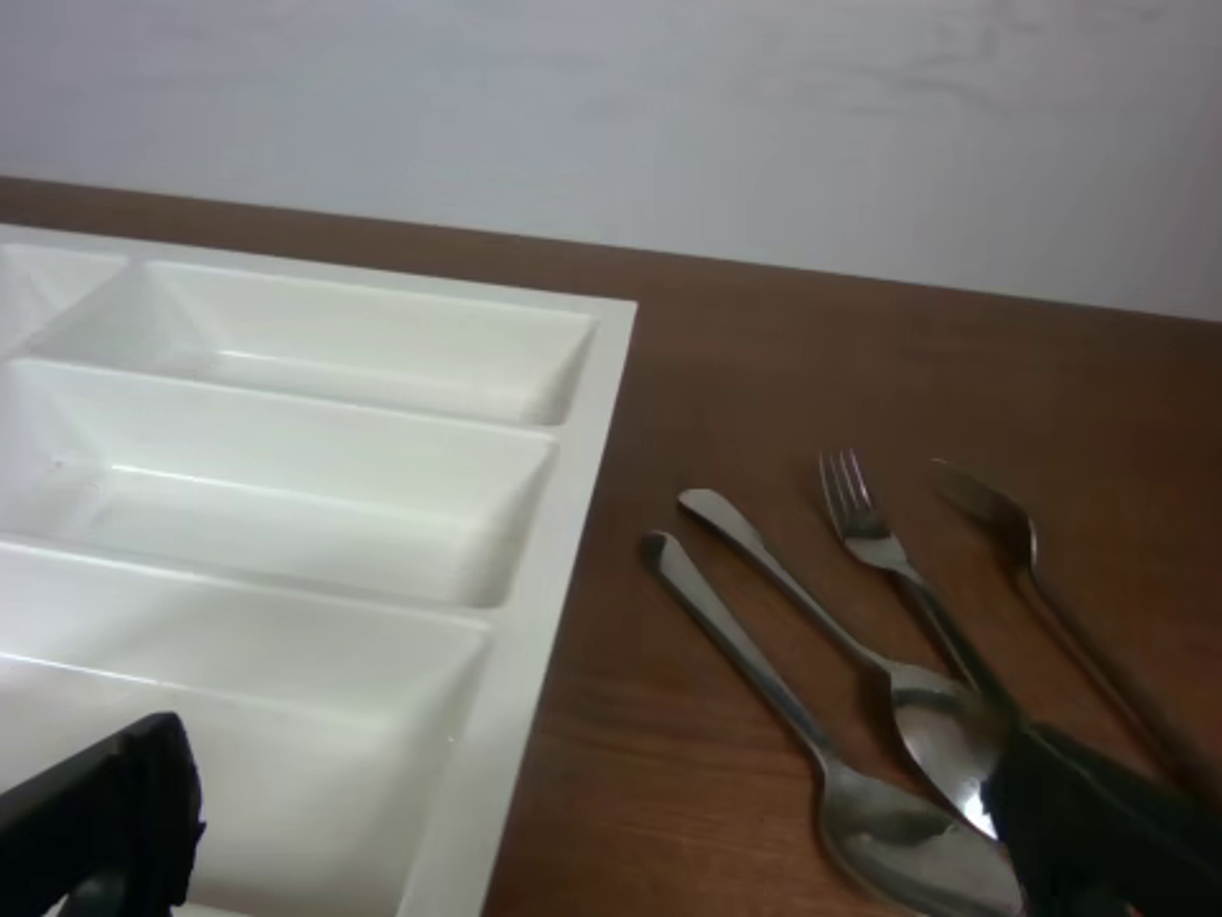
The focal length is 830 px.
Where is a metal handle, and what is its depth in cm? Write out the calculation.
Location: (670, 564)
Endpoints: (647, 535), (834, 751)
Size in pixels = √((834 - 647)² + (751 - 535)²) = 286 px
Physical size ≈ 11.8 cm
Distance = focal length · physical size / size in pixels = 830 · 11.8 / 286 = 34.2 cm
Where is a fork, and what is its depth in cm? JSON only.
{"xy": [869, 538], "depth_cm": 37.0}
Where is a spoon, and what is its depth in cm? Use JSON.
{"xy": [920, 862], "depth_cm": 25.3}
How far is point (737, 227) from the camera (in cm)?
59.1
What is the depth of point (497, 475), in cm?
35.1
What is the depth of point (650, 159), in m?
0.569
